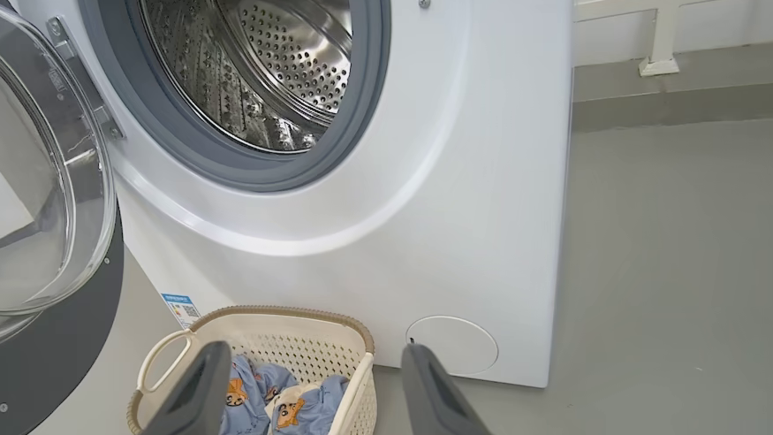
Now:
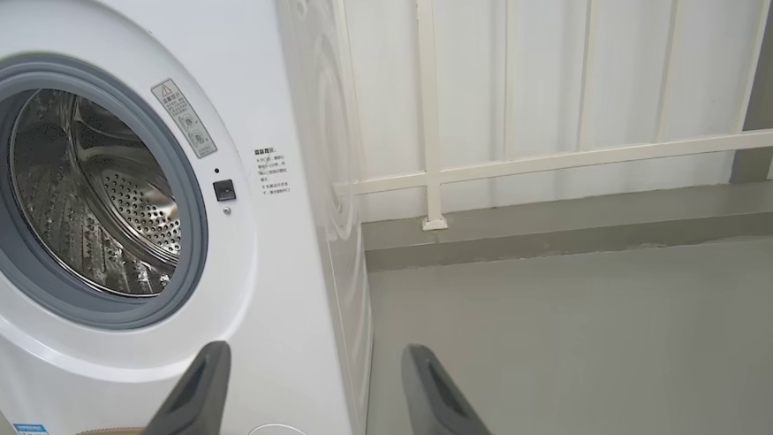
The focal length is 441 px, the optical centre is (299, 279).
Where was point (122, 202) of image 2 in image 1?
[261, 43]
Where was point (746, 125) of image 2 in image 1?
out of view
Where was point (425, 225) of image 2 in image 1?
[645, 68]
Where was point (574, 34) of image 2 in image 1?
out of view
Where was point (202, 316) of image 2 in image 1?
[367, 176]
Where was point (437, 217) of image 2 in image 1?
[665, 57]
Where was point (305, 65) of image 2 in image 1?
out of view
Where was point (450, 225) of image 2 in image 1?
[682, 69]
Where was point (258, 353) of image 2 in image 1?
[440, 225]
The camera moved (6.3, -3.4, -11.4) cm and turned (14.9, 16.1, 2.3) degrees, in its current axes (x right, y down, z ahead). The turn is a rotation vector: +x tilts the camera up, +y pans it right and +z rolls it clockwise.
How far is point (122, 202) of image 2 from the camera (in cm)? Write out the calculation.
In image 1: (261, 43)
Lens distortion: small
Without the rotation = (261, 43) rotated by (-14.9, -16.1, -2.3) degrees = (132, 169)
Shift in y = 169 - 202 = -33 px
Pixels from centre = 169 - 279 = -110 px
Depth = (focal length * move down - pixels from centre * move ahead) / shift = (441 * (-3.4) - (-110) * (-11.4)) / (-33) = (-1499.4 - 1254) / (-33) = -2753.4 / (-33) = 83.4 cm
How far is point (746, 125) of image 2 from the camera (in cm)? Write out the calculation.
In image 1: out of view, so can't triangulate
Depth ~ 102.1 cm
